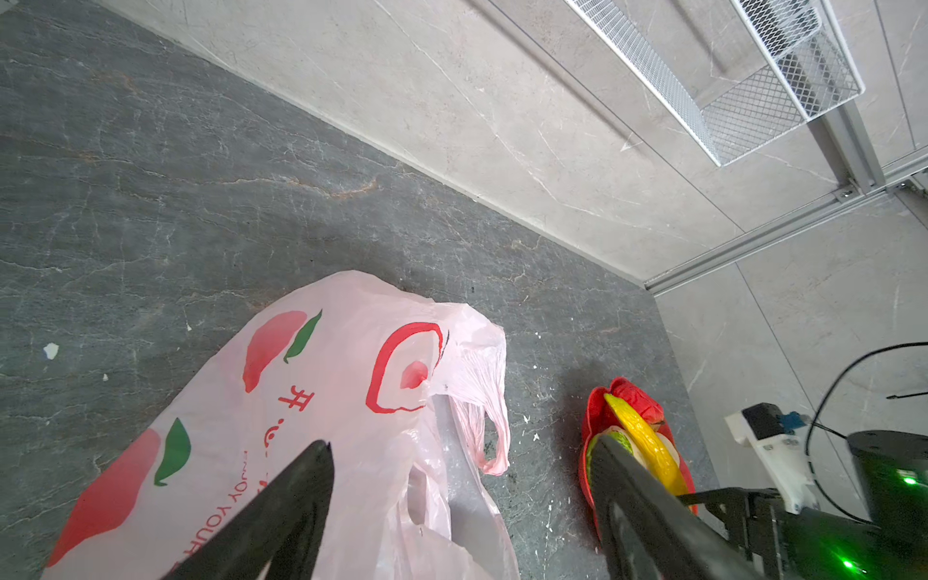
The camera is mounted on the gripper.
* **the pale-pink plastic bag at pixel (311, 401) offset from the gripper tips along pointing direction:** 70 mm
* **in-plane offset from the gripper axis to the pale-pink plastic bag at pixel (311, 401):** 82 mm to the left, 50 mm down
